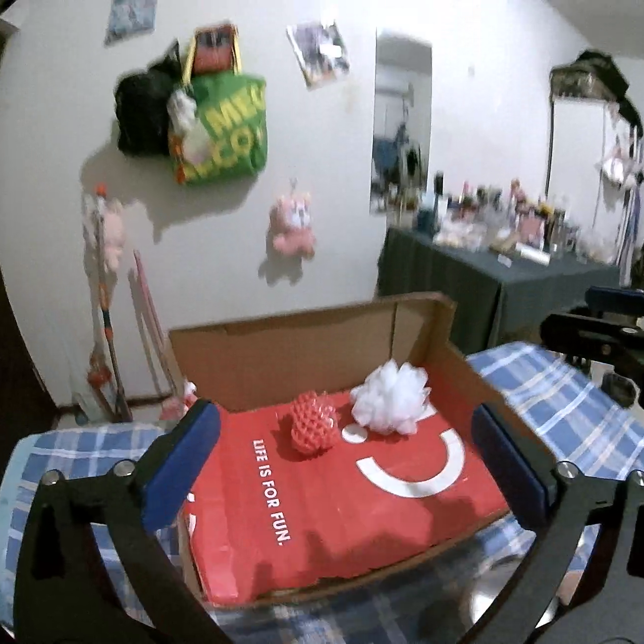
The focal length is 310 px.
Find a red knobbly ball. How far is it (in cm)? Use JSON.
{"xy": [311, 429], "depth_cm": 31.1}
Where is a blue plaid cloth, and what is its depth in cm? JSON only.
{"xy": [569, 397], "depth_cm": 40.1}
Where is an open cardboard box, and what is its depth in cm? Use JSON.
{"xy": [296, 347], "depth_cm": 37.0}
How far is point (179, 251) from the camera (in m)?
1.034
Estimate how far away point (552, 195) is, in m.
1.567
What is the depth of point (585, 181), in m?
1.289
